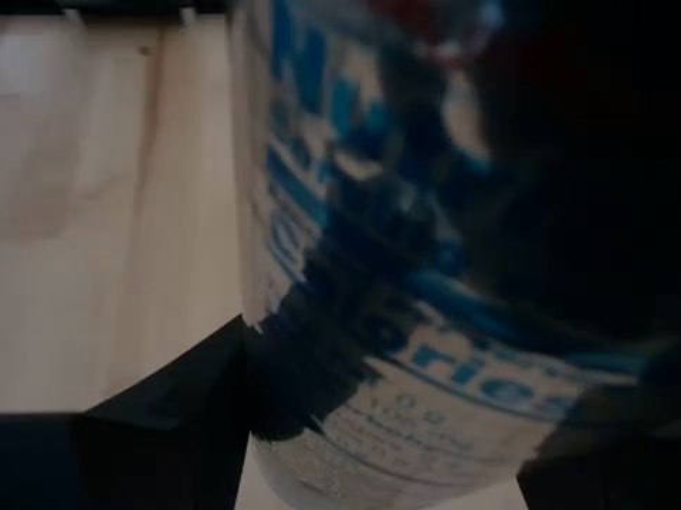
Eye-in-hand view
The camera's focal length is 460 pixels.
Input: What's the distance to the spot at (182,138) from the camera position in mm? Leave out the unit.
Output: 372
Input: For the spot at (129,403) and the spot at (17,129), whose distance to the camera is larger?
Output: spot at (17,129)
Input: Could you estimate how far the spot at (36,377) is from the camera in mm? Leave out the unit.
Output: 260
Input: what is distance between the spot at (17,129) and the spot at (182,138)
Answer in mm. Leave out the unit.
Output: 130
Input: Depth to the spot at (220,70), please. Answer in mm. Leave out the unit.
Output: 422
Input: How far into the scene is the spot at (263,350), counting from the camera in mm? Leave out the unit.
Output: 80
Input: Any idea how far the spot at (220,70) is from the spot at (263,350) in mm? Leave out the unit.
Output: 402
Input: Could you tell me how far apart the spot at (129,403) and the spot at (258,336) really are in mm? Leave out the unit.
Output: 24
